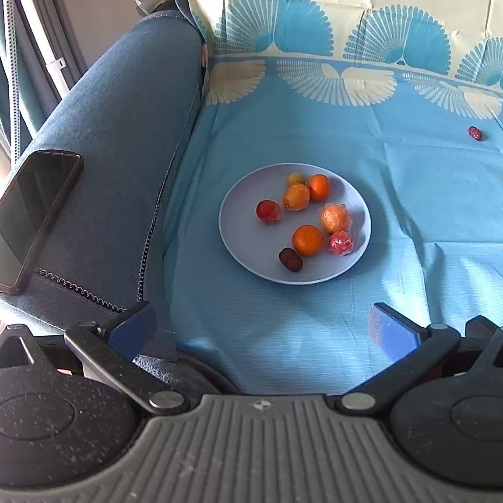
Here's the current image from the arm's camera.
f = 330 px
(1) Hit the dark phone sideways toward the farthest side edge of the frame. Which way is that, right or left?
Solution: Right.
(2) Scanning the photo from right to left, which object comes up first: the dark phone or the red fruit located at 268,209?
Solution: The red fruit.
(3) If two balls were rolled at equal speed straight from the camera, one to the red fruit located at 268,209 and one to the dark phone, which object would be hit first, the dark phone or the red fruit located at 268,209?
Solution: The dark phone.
